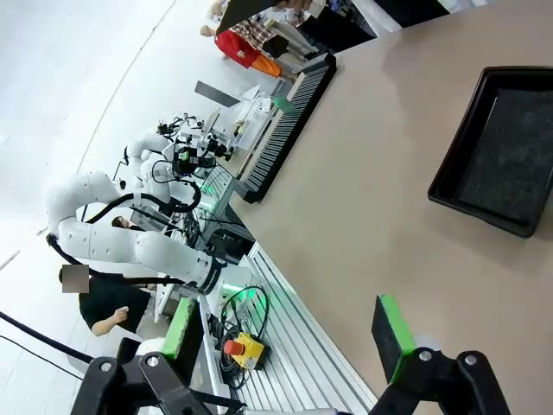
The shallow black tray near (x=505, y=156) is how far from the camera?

roughly 26 centimeters

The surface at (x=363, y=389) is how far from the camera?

roughly 46 centimeters

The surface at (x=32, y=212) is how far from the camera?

roughly 395 centimeters

